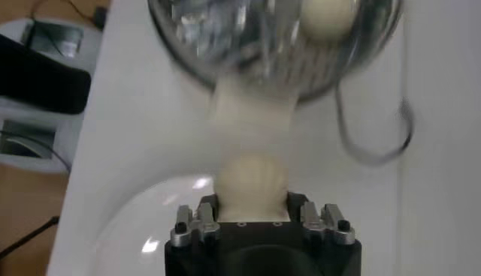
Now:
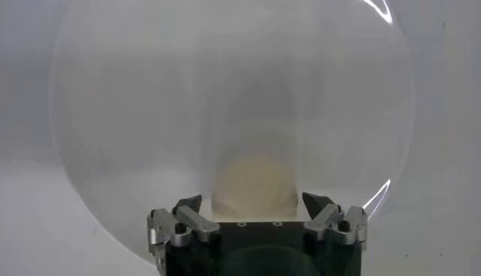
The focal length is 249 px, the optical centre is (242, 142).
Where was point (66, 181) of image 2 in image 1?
out of view
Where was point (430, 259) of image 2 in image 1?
out of view
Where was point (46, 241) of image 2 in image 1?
out of view
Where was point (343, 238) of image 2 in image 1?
on the gripper
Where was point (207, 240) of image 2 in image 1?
on the gripper
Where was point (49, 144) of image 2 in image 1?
out of view
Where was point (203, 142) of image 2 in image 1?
out of view
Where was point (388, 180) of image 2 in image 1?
out of view
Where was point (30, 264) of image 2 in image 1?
out of view
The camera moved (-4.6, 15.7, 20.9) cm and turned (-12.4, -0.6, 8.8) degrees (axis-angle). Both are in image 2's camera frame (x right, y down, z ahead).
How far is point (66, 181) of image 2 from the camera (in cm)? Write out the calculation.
Match in image 1: out of view, so can't triangulate
Estimated depth ≈ 21.6 cm
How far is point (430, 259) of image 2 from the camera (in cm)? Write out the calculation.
Match in image 1: out of view, so can't triangulate
Estimated depth ≈ 27.1 cm
